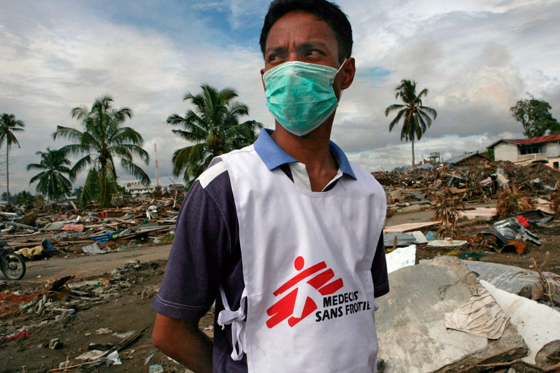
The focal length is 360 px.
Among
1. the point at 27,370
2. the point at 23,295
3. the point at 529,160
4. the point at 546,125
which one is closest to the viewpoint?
the point at 27,370

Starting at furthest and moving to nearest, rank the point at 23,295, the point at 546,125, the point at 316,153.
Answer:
the point at 546,125 > the point at 23,295 > the point at 316,153

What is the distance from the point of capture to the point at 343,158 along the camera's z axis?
1386 mm

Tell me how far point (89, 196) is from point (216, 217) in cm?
2435

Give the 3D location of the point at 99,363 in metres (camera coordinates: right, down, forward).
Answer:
(-2.05, 2.00, 4.09)

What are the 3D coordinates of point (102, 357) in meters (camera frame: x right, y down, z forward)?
(-2.08, 2.01, 4.23)

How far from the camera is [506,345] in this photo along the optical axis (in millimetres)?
3124

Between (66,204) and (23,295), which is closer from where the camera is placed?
(23,295)

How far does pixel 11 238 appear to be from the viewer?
1630 cm

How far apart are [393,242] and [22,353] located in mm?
6818

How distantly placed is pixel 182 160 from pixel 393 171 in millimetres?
20527

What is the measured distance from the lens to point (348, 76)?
57.4 inches

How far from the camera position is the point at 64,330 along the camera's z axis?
5072mm

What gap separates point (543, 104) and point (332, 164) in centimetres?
5130

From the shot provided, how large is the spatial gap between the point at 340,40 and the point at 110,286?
7.22 meters

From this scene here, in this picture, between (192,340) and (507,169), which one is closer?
(192,340)

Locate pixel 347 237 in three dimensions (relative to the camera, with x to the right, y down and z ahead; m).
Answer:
(0.22, 0.16, 1.16)

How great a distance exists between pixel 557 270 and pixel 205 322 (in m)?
5.70

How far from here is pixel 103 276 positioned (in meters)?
7.98

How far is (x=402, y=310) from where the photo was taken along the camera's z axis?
11.8 ft

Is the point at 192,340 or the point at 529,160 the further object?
the point at 529,160

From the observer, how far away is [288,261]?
3.40 feet

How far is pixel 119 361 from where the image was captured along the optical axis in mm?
4153
